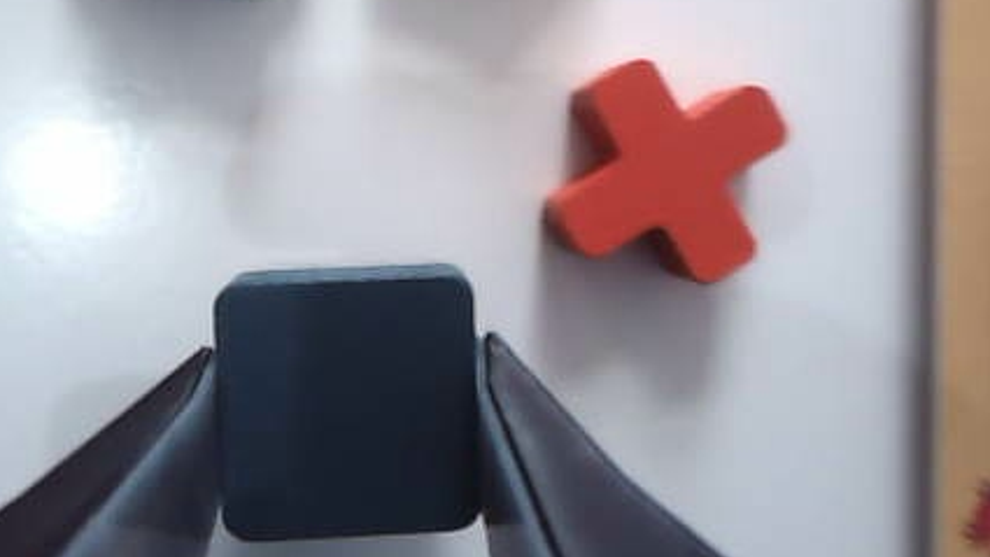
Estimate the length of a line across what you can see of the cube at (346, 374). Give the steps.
True size: about 2.8 cm
Endpoints: (344, 269), (350, 537)
Apparent size = sqrt((350 - 344)^2 + (537 - 269)^2) = 268 px
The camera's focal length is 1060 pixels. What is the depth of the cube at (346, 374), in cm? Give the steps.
Distance = focal length * true size / apparent size = 1060 * 2.8 / 268 = 11.1 cm
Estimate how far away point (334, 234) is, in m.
0.16
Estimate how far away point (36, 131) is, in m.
0.15
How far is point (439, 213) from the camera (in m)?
0.16
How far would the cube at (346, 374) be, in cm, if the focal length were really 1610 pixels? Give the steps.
Distance = focal length * true size / apparent size = 1610 * 2.8 / 268 = 16.8 cm
